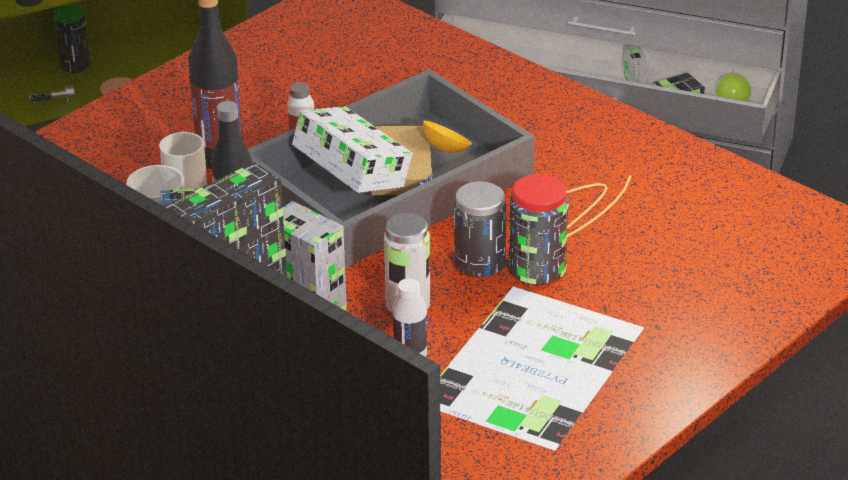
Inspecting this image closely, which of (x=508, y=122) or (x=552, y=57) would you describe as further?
(x=552, y=57)

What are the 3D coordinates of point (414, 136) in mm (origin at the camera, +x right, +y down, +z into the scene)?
(-15, -164, 3433)

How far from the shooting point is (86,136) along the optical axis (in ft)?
11.623

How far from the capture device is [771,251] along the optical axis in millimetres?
3269

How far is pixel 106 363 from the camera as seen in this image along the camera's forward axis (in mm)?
2882

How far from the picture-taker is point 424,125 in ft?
11.155

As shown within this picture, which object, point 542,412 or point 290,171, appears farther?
point 290,171

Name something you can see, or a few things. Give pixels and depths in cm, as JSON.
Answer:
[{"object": "mug", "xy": [185, 157], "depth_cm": 333.4}]

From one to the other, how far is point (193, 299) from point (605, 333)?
28.12 inches

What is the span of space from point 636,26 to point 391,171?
137.2 centimetres

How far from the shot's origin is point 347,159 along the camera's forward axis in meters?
3.294

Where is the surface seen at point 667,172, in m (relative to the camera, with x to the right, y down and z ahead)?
(0.386, -0.107, 3.441)

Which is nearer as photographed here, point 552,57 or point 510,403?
point 510,403

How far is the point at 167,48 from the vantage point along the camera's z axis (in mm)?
5155

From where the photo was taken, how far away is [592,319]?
314.1cm

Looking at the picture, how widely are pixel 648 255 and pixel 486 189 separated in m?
0.276

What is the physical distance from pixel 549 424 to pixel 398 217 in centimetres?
37.9

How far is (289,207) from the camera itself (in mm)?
3096
